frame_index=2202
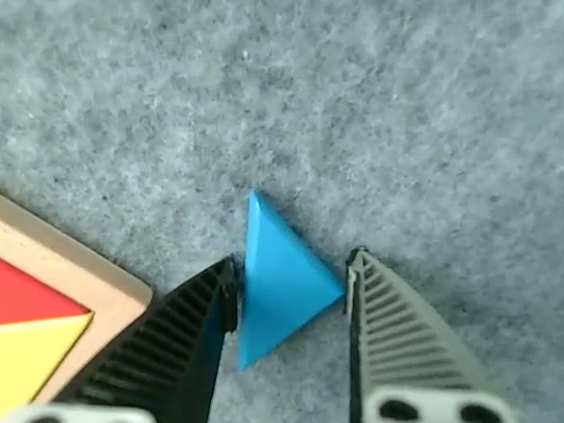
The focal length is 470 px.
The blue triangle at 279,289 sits 118mm from the camera.
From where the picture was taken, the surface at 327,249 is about 121mm away.
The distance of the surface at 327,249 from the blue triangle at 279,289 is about 16mm.
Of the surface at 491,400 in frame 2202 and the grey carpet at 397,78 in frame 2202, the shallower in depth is the surface at 491,400 in frame 2202.
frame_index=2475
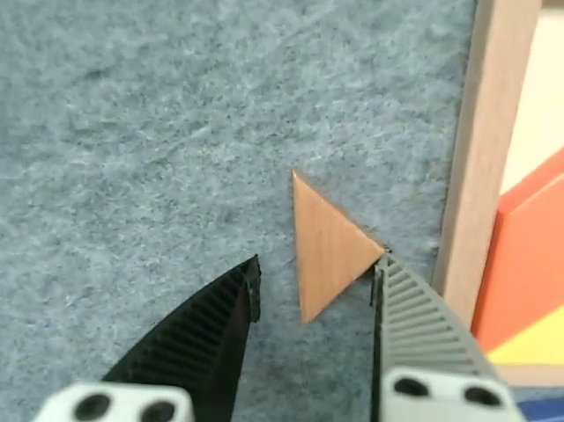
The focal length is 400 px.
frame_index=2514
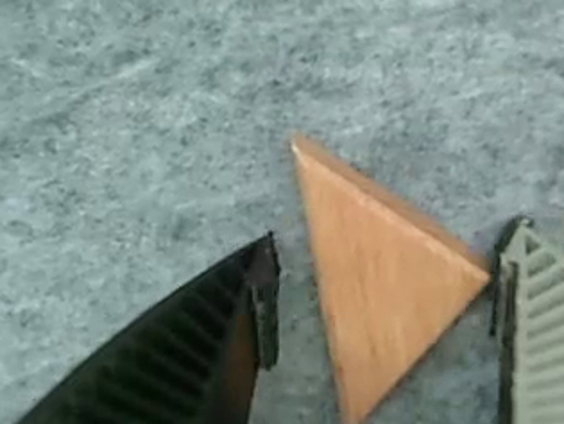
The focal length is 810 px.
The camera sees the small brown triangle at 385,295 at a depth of 118mm.
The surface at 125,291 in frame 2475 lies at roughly 127mm from the camera.
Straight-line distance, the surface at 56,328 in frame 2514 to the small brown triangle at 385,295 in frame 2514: 54mm.
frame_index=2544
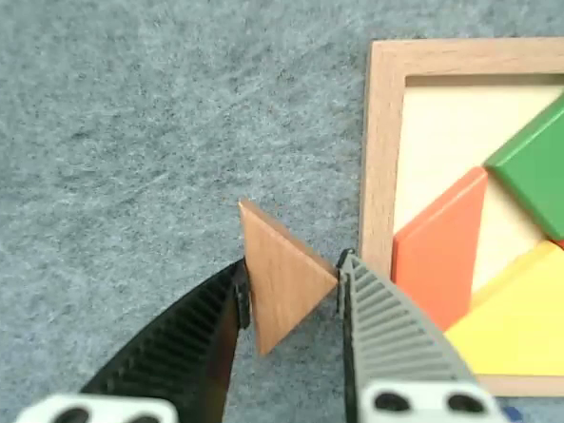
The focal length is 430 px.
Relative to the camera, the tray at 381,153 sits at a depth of 132mm.
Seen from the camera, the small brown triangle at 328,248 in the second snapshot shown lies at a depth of 114mm.
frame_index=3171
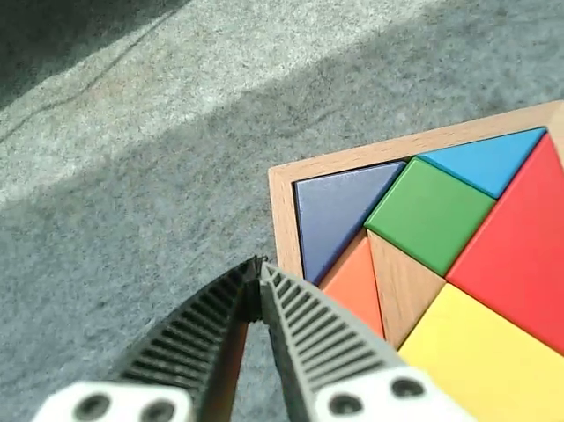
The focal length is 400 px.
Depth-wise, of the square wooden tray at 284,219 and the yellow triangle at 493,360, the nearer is the yellow triangle.
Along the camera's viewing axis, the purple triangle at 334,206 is 166mm out.
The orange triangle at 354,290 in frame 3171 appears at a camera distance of 153mm.
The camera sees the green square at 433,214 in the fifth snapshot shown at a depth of 153mm.
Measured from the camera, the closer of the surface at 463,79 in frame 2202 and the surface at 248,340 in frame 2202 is the surface at 463,79 in frame 2202.
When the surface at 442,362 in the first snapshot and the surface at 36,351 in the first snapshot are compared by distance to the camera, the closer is the surface at 442,362 in the first snapshot.
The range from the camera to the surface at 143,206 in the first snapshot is 116mm.
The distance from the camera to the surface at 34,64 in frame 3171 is 267mm.
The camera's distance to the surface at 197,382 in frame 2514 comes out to 100mm.
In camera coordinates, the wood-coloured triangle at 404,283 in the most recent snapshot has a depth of 149mm.
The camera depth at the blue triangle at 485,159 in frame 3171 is 154mm.
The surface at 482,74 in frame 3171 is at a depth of 174mm.
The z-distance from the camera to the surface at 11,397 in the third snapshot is 140mm.
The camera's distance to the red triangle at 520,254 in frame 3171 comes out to 140mm.
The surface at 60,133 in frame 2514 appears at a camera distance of 119mm.
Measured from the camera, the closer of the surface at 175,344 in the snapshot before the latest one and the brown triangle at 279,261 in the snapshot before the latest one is the surface at 175,344 in the snapshot before the latest one.
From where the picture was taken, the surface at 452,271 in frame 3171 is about 145mm away.
